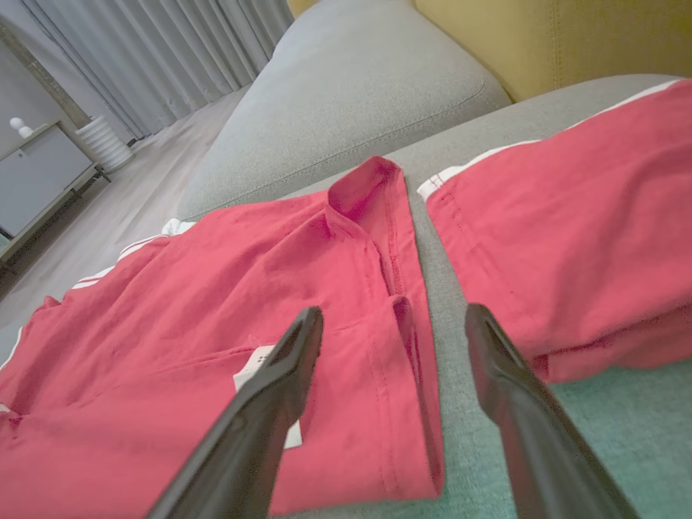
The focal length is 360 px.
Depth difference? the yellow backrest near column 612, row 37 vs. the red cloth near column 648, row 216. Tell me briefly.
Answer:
It's 24.7 centimetres deeper.
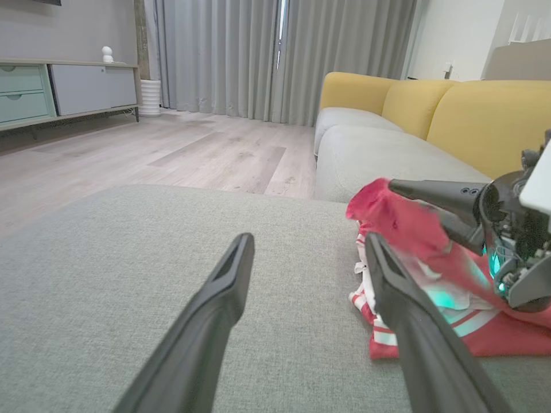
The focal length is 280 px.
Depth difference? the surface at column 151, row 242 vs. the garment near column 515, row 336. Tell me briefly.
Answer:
It's 12.4 centimetres deeper.
